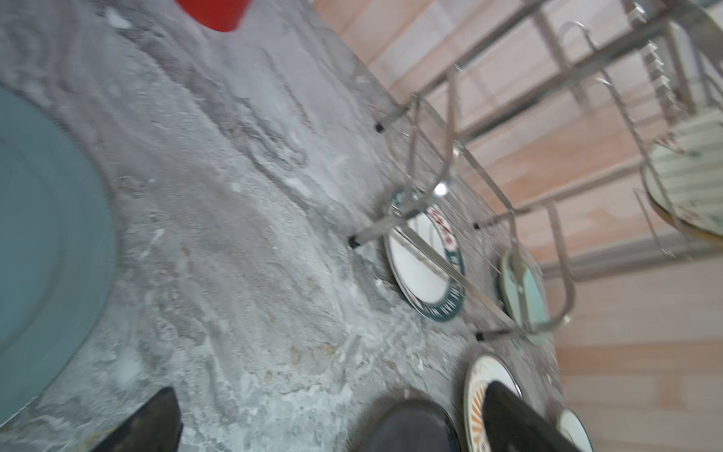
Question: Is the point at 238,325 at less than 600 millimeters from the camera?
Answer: yep

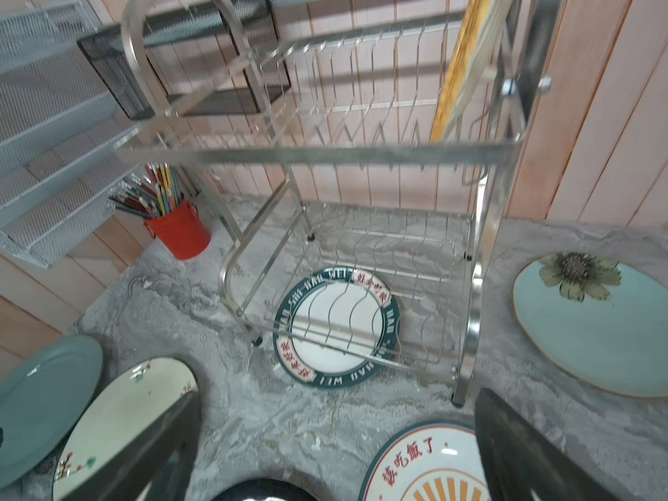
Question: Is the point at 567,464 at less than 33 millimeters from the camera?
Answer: nope

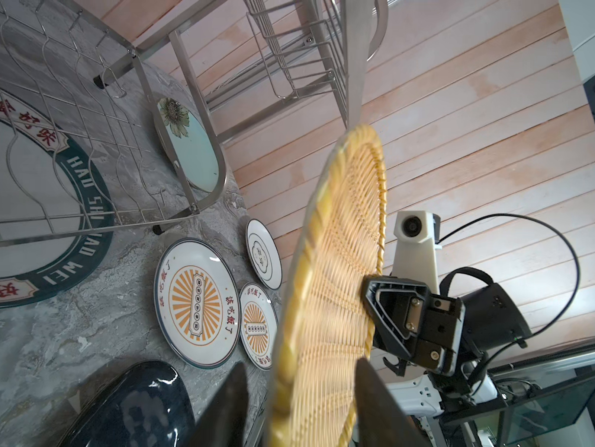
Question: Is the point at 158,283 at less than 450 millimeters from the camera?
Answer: yep

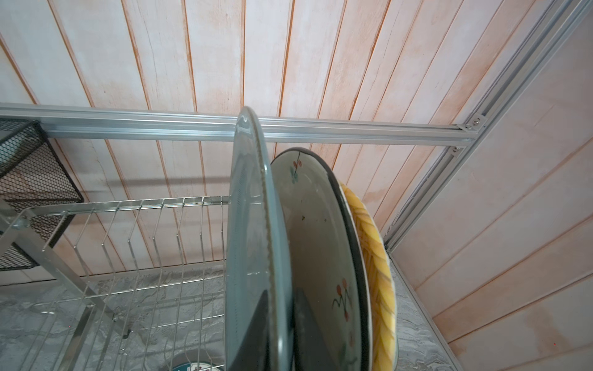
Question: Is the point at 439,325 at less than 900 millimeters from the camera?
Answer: yep

